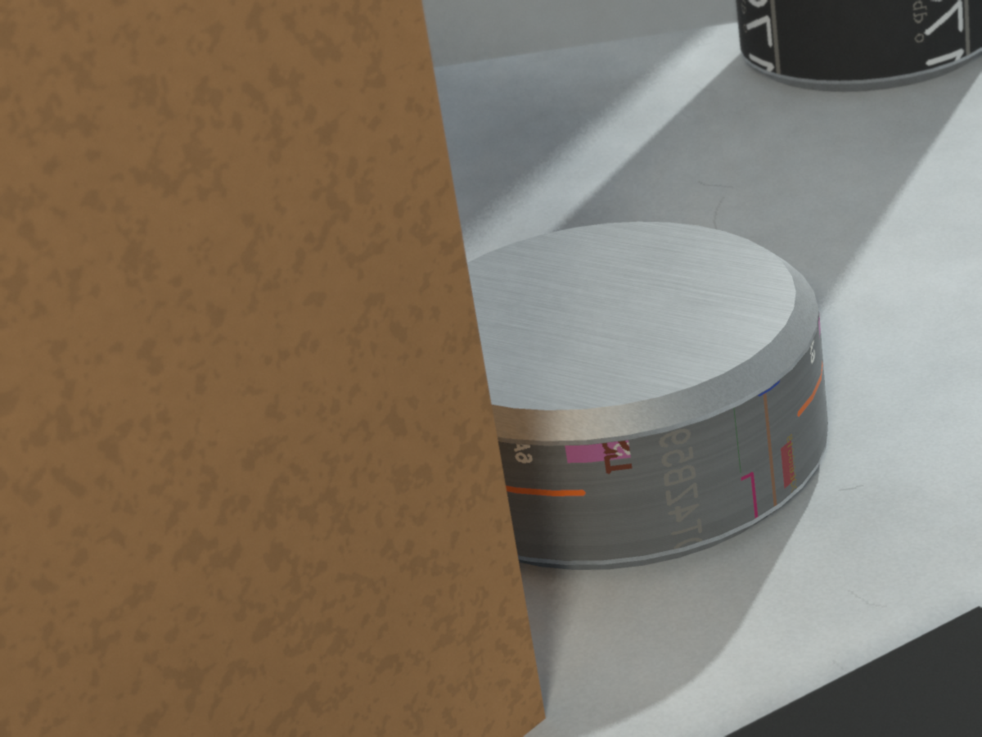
Operator: Quick one: how much further out is the can at pixel <647, 389> than the surface at <436, 161> (cm)?
Robot: 7.2 centimeters.
Operator: So how far is the can at pixel <647, 389> from the surface at <286, 284> (cm)?
Robot: 10.5 centimeters.
Operator: From where this photo was taken, how far away is the surface at <713, 436> (cm)?
Robot: 35.7 centimeters.
Operator: quick q: the surface at <24, 392> under 30 centimeters from the cam? Yes or no?
Robot: Yes.
Operator: what is distance of the surface at <407, 324> to the camera
Answer in cm.
Robot: 28.9 centimeters.
Operator: Checking: how far is the surface at <452, 241> from my camera right now (cm)?
Robot: 29.1 centimeters.
Operator: What's the length of the vector from the surface at <452, 241> to the surface at <407, 324> (cm)?
Robot: 1.4 centimeters.
